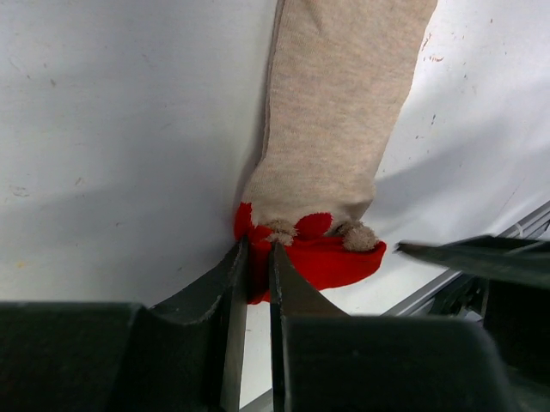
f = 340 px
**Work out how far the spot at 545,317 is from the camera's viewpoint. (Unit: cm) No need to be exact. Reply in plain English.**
In camera coordinates, the spot at 545,317 has a depth of 15cm.

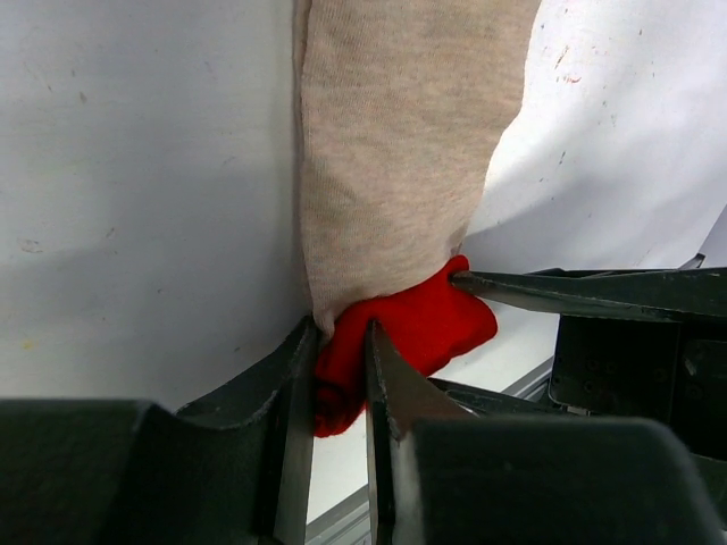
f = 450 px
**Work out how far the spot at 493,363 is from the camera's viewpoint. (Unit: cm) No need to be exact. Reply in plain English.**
In camera coordinates, the spot at 493,363 has a depth of 29cm.

